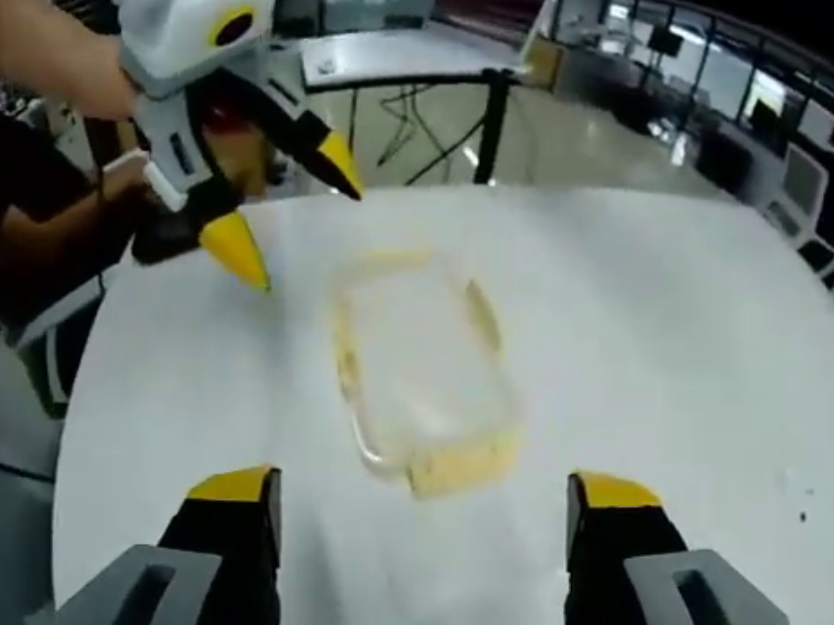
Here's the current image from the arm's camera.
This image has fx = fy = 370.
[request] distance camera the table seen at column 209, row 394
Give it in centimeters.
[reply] 22.1 cm or so.
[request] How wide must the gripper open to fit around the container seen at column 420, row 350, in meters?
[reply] That'd be about 0.116 m.
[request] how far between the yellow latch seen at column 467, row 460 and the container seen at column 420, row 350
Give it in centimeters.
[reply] approx 8.7 cm
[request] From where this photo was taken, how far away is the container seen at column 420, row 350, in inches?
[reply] 10.3 in.
